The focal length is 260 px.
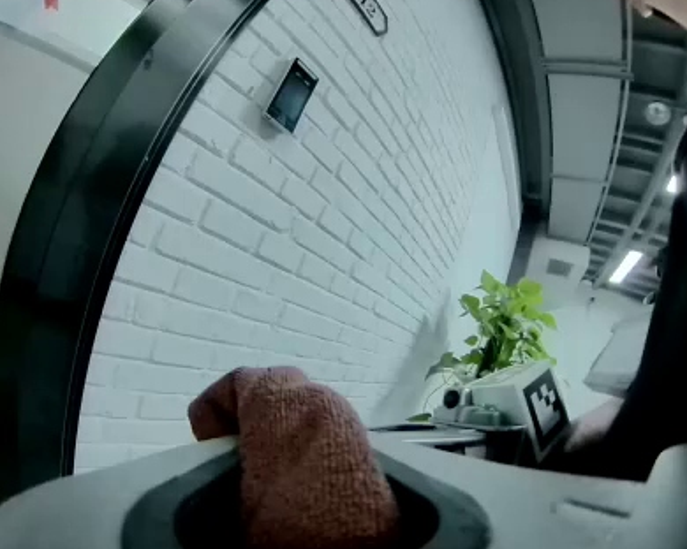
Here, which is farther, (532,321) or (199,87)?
(532,321)

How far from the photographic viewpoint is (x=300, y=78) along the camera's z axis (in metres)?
0.47

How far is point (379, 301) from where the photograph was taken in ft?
2.97

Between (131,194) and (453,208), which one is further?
(453,208)

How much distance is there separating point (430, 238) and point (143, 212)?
1025 mm

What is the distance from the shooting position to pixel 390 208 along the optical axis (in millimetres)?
844

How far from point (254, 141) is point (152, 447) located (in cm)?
63.4

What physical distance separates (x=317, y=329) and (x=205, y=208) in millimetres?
419

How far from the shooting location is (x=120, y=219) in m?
0.29

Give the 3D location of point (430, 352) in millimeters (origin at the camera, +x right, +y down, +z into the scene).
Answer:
(499, 431, 1442)

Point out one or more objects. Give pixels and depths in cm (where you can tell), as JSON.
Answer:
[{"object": "reddish-brown cloth", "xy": [295, 435]}, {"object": "potted plant", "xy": [506, 328], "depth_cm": 127.4}]

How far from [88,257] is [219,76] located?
1.191 ft

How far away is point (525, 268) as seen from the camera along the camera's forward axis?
3032 millimetres

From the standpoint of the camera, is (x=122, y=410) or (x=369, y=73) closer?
(x=122, y=410)

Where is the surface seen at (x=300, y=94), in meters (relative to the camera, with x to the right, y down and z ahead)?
(-0.075, -0.362, 0.482)

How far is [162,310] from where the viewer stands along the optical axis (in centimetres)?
37.5

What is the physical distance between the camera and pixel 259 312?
53.4cm

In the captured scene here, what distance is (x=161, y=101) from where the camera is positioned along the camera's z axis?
291mm
